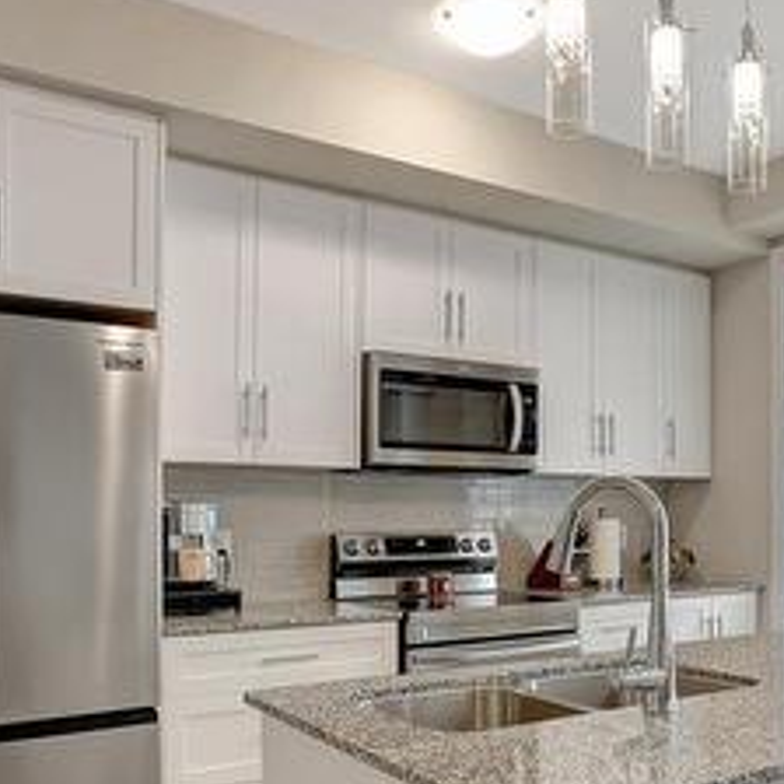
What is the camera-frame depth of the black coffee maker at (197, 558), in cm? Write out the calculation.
Edges: (197, 501), (204, 616)
Actual size across the view ≈ 37.3 cm
Size in pixels = sqrt((204 - 197)^2 + (616 - 501)^2) = 115 px
Focal length ≈ 970 px
Distance from the camera = focal length * actual size / size in pixels = 970 * 37.3 / 115 = 314.6 cm
